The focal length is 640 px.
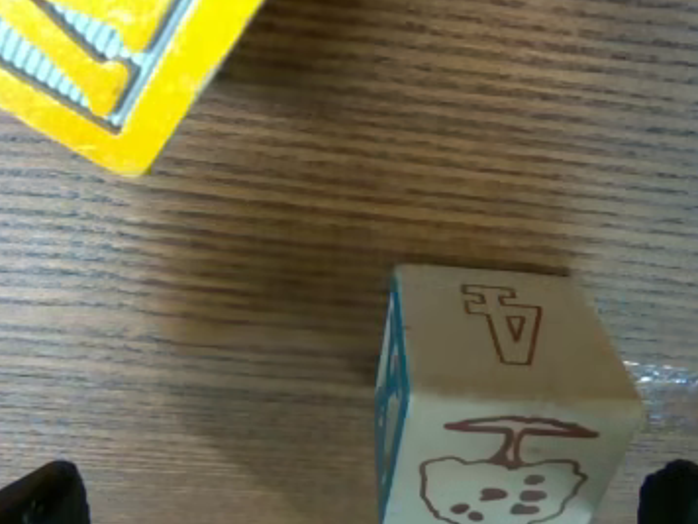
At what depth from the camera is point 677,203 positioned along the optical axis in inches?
3.85

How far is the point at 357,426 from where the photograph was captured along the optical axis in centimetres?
12.4

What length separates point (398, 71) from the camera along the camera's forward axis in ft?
0.28

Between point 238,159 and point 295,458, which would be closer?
point 238,159

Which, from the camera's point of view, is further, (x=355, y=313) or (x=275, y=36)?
(x=355, y=313)

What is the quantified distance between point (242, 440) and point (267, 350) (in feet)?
0.08

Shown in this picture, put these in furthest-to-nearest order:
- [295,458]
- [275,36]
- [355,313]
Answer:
[295,458] → [355,313] → [275,36]

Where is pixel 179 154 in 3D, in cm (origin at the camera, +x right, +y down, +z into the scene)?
(-2.4, -1.6, 9.3)

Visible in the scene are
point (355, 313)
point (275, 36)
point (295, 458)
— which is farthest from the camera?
point (295, 458)

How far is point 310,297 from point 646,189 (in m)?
0.06

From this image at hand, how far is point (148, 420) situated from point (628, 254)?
0.09 m

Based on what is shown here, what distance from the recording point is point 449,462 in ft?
0.28

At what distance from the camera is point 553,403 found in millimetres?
80

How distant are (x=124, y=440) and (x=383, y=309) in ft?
0.20

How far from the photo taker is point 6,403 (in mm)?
121

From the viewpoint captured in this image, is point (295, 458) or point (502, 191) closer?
point (502, 191)

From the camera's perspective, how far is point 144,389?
119 millimetres

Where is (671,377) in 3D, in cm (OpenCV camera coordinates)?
(6.1, 2.2, 11.7)

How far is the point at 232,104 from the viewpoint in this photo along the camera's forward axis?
0.09m

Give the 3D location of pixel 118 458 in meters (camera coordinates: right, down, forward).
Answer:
(-0.046, 0.040, 0.130)

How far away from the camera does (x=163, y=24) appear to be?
0.176 feet

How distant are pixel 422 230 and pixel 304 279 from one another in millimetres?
21

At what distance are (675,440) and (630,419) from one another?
0.06 metres
